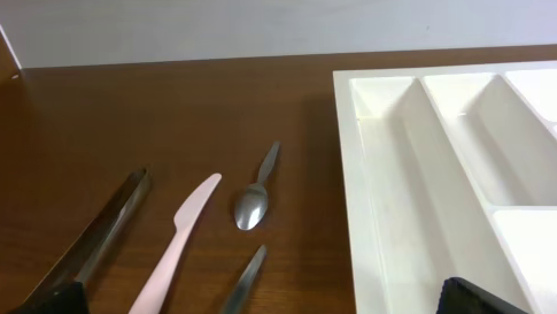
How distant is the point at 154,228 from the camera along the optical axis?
32.6cm

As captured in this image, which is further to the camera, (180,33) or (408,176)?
(180,33)

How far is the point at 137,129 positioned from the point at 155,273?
232mm

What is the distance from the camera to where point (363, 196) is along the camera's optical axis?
0.268m

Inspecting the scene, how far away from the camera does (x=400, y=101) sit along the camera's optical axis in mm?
422

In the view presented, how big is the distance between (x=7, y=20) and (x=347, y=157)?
0.630 m

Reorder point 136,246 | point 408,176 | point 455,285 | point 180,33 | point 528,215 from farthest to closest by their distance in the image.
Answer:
point 180,33, point 408,176, point 136,246, point 528,215, point 455,285

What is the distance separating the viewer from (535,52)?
0.546 meters

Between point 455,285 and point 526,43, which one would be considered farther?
point 526,43

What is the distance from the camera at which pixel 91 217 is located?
344 mm

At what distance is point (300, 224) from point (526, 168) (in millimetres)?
208

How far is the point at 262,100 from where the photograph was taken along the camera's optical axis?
1.628 feet

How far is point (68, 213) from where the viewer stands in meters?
0.350

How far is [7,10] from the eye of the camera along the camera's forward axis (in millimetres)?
594

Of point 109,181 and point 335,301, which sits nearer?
point 335,301

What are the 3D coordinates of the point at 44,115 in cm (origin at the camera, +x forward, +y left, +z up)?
(51.1, 33.0, 5.8)

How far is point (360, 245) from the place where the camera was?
23.3 cm

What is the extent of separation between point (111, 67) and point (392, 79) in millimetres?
467

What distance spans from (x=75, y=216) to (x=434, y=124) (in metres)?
0.346

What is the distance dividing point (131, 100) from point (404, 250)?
1.367ft

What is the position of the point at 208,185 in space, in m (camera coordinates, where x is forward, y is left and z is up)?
(0.364, 0.069, -0.028)

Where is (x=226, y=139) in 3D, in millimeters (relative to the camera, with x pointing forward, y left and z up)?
(428, 60, 19)

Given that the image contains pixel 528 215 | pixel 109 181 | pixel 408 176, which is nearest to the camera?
pixel 528 215
